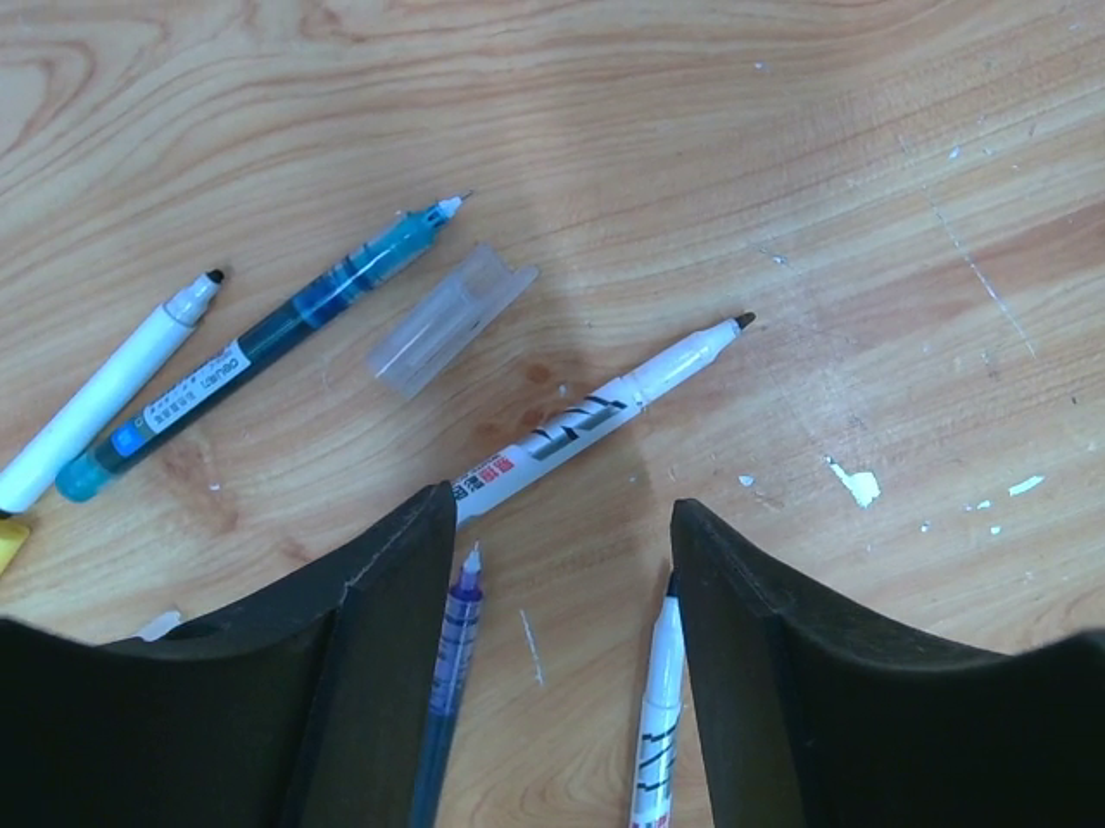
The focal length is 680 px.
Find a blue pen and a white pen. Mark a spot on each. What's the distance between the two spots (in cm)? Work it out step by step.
Blue pen: pixel (373, 263), depth ~ 15.2 cm
White pen: pixel (624, 397), depth ~ 15.7 cm
Offset across the image ~ 6.4 cm
Depth offset = 15.7 - 15.2 = 0.5 cm
Distance = sqrt(offset across the image**2 + depth offset**2) = sqrt(6.4**2 + 0.5**2) = 6.4 cm
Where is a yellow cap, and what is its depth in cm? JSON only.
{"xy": [12, 533], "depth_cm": 16.8}
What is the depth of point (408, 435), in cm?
16.8
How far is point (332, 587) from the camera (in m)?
0.090
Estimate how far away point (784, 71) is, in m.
0.150
